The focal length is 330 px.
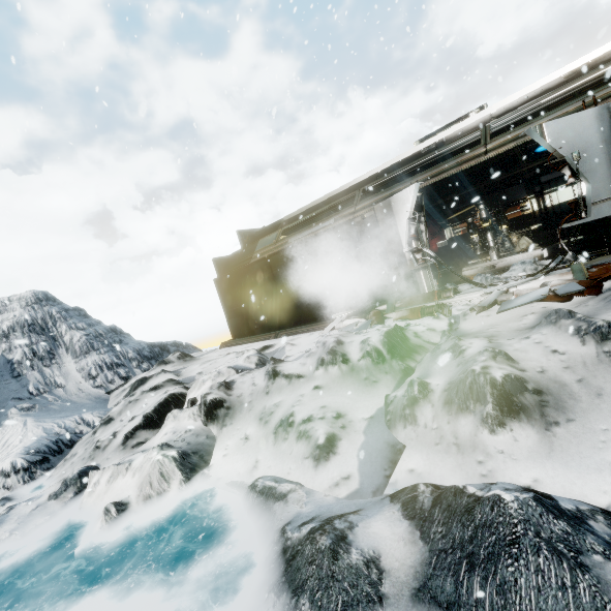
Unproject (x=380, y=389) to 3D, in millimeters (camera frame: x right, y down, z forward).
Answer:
(1164, 1294, 5077)

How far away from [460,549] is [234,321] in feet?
41.1

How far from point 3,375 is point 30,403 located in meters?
2.16

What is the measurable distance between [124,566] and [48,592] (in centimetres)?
95

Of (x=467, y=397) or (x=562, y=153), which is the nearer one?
(x=467, y=397)

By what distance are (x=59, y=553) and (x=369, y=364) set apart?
531cm

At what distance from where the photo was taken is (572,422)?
3.15m

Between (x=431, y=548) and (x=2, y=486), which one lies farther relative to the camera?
(x=2, y=486)

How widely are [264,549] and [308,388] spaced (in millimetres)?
2588

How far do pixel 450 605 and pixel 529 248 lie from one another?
45.9ft

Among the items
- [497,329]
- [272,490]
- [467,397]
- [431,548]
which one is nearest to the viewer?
[431,548]

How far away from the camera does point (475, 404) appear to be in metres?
3.63

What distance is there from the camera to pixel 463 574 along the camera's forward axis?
2.18 meters

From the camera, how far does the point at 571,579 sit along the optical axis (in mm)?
1852

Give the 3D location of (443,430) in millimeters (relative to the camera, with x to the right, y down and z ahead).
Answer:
(1596, 1453, 3810)

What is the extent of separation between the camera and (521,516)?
2116mm

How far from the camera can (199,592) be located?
10.7ft

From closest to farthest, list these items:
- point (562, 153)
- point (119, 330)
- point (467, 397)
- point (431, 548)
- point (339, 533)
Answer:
1. point (431, 548)
2. point (339, 533)
3. point (467, 397)
4. point (562, 153)
5. point (119, 330)

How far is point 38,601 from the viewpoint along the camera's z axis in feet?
12.8

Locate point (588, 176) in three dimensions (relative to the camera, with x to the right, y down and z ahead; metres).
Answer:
(5.03, -2.29, 5.90)

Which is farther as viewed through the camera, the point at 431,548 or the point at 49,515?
the point at 49,515

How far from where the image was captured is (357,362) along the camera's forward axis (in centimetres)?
562

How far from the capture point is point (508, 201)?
13666mm
